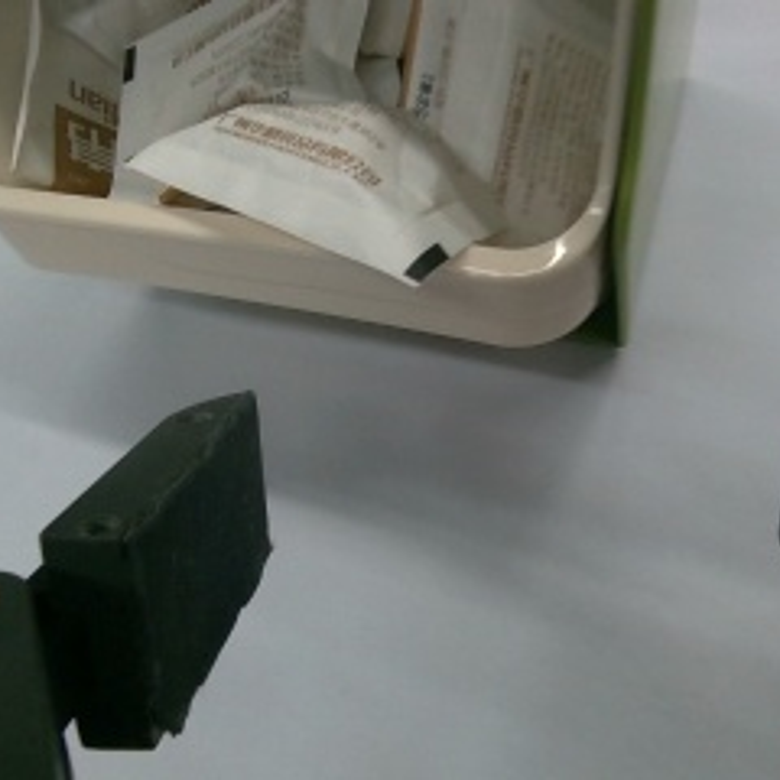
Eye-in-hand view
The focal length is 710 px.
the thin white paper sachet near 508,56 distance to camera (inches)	4.8
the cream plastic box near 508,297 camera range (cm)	11.2
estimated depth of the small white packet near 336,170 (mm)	109
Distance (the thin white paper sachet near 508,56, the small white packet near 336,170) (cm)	3.8
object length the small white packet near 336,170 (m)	0.051
